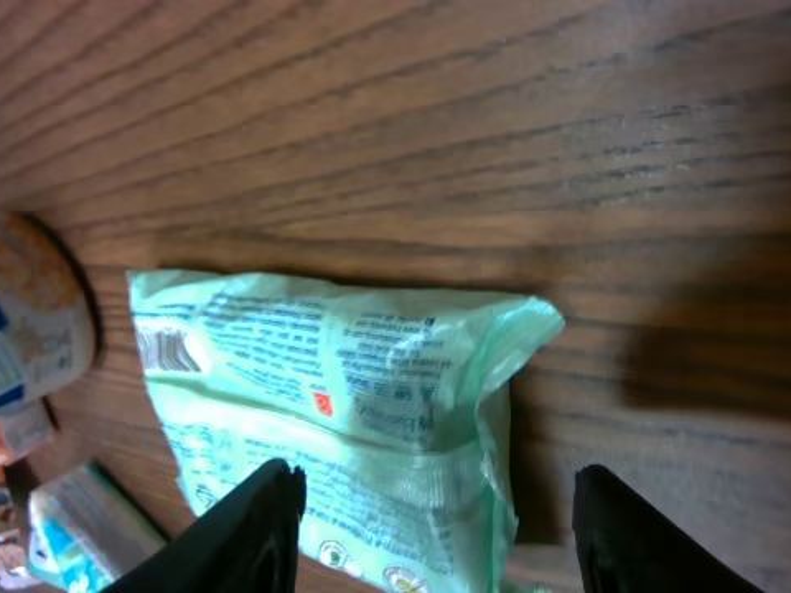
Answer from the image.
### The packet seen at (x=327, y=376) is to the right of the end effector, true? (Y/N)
N

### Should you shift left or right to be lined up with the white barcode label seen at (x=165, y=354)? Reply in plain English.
Looks like left.

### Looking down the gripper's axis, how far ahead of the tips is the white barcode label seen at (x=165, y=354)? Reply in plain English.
It's 5.2 centimeters.

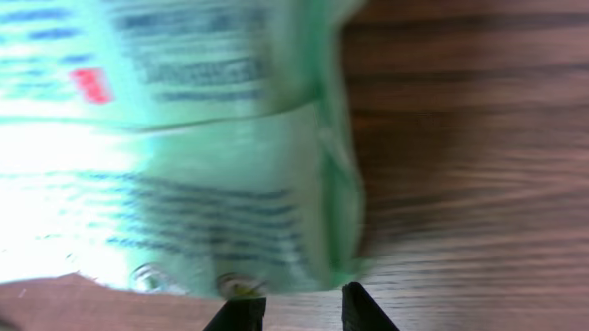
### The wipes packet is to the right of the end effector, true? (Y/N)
N

